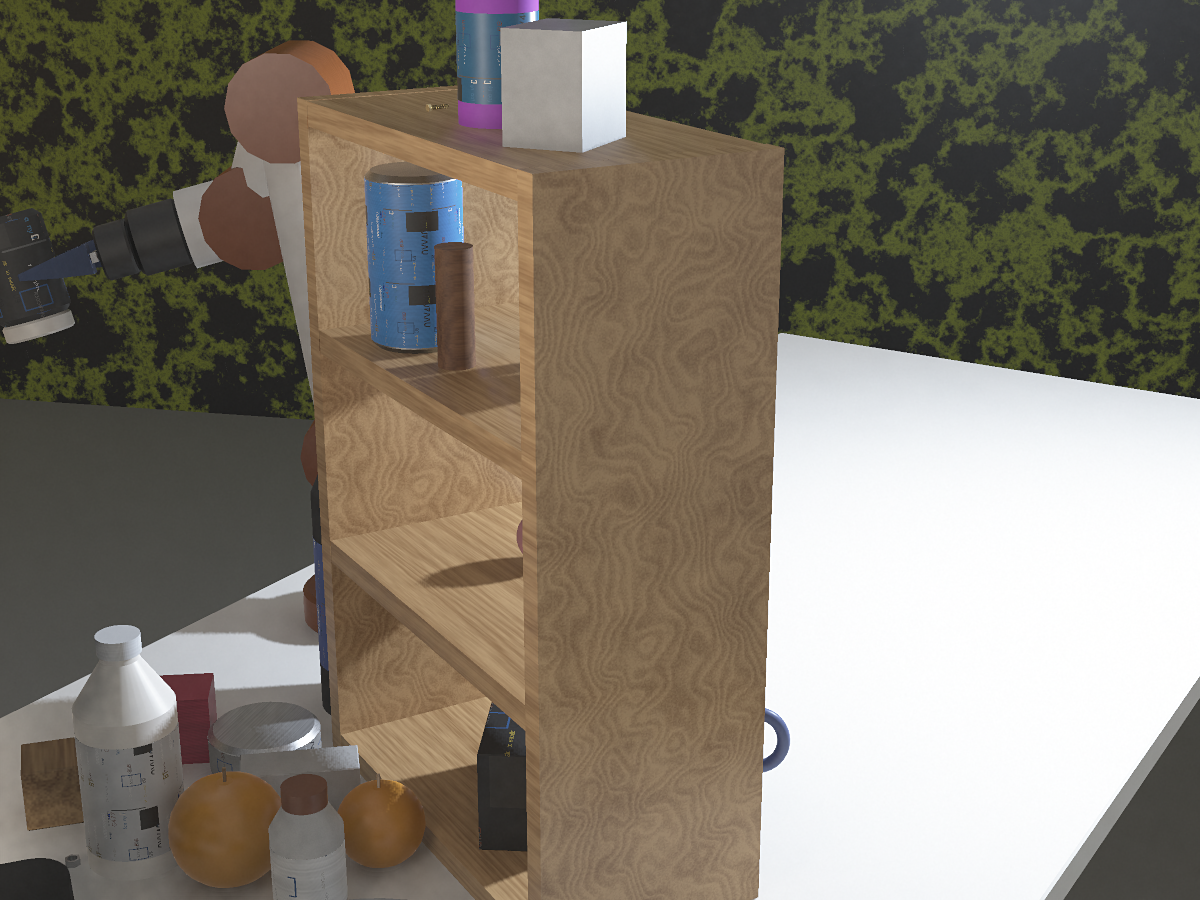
i need the depth for the cube at [51, 784] 1.26 meters
How far from the camera would you say the block at [563, 84] is? 1.00 meters
Is the bottle at [307, 843] more than 1.9 meters from where the picture was taken? Answer yes or no. no
